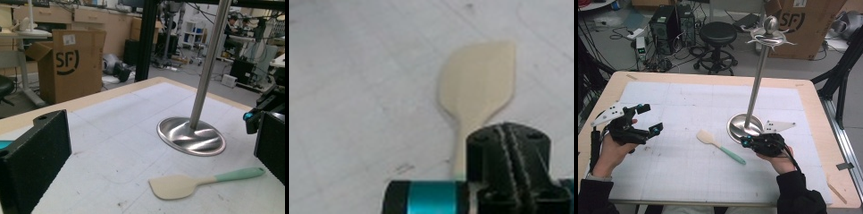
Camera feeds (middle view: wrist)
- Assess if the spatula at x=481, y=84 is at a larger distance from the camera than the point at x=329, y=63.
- no
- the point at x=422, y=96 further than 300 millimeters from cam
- no
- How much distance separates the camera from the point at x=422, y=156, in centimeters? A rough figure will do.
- Seen from the camera, the point at x=422, y=156 lies at a depth of 22 centimeters.
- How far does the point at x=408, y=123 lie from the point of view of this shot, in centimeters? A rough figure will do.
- The camera is separated from the point at x=408, y=123 by 24 centimeters.
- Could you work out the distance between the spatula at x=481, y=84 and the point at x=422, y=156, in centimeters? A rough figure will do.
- The spatula at x=481, y=84 and the point at x=422, y=156 are 6 centimeters apart.
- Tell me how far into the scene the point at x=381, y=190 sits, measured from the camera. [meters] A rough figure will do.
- The z-distance from the camera to the point at x=381, y=190 is 0.21 meters.
